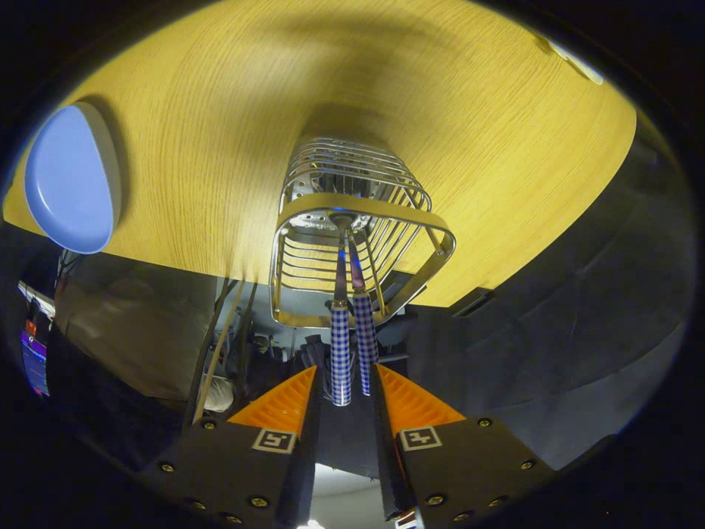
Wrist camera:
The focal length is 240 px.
(1) Guess how far the spot at pixel <255, 114> is from the lens. I need it in cm.
Solution: 12.5 centimetres
(2) Guess how far the spot at pixel <321, 113> is from the lens. I need it in cm.
Solution: 13.4 centimetres
(3) Guess how far the spot at pixel <535, 249> is from the lens. I need it in cm.
Solution: 29.1 centimetres
(4) Guess how far the spot at pixel <398, 139> is from the lens. I need it in cm.
Solution: 15.6 centimetres
